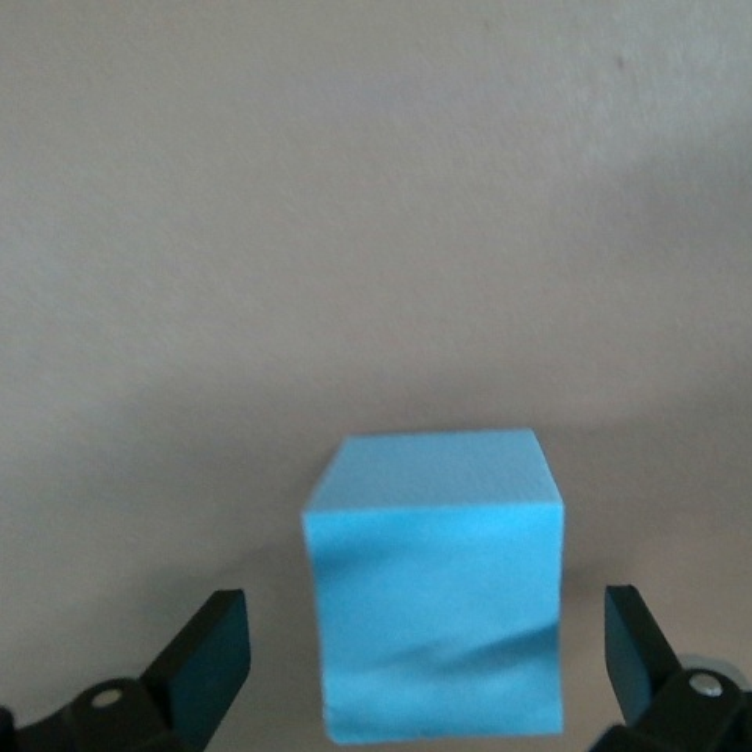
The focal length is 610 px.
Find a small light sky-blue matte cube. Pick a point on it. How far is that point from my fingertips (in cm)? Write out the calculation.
Where the fingertips would meet: at (427, 599), depth ~ 16.4 cm
Small light sky-blue matte cube: at (434, 531), depth ~ 12.8 cm
Ahead = object depth - fingertip depth = 12.8 - 16.4 = -3.6 cm
Right of the fingertips ~ 0.4 cm
Down from the fingertips ~ -2.7 cm
Distance = sqrt(ahead**2 + right**2 + down**2) = sqrt((-3.6)**2 + 0.4**2 + (-2.7)**2) = 4.5 cm
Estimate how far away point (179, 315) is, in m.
0.178
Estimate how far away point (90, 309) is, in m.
0.177
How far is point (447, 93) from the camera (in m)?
0.169
